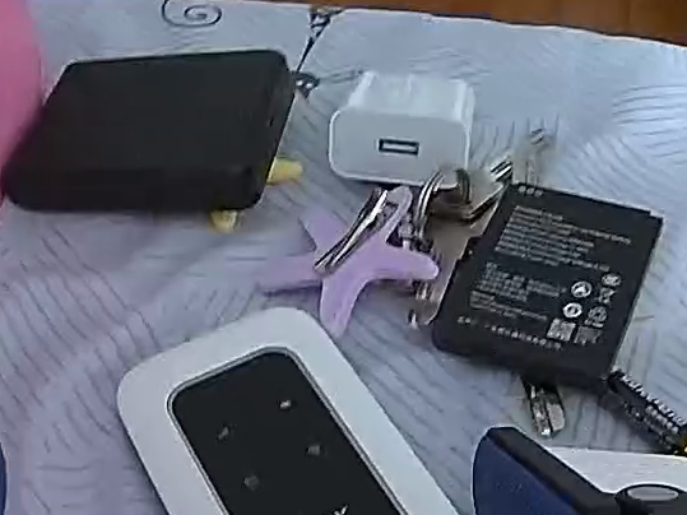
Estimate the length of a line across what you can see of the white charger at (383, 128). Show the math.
Actual size ≈ 4.2 cm
Edges: (330, 125), (470, 134)
Size in pixels = √((470 − 330)² + (134 − 125)²) = 140 px
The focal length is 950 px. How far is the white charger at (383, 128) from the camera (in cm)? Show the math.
Distance = focal length × actual size ÷ size in pixels = 950 × 4.2 ÷ 140 = 28.5 cm
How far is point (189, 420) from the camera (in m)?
0.23
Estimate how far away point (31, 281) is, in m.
0.28
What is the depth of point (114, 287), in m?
0.28
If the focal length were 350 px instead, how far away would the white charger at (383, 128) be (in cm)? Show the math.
Distance = focal length × actual size ÷ size in pixels = 350 × 4.2 ÷ 140 = 10.5 cm
